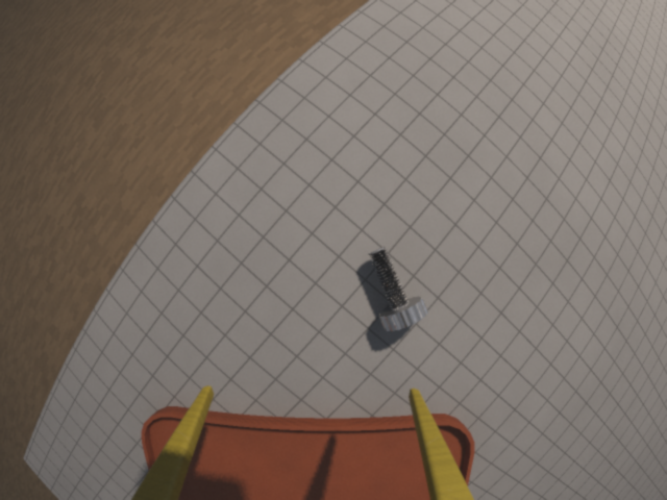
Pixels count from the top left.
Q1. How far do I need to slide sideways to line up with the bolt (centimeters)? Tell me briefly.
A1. Roughly 3.9 cm to the right for the bolt.

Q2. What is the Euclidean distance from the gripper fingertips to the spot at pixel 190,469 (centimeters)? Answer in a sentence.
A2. That's about 14.2 cm.

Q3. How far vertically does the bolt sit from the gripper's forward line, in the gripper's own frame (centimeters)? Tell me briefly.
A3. About 0.3 cm up.

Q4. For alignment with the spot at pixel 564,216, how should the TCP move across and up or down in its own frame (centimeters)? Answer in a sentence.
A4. Shift 15.7 cm to the right and 3.8 cm up.

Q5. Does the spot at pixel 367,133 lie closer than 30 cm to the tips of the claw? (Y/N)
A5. Y

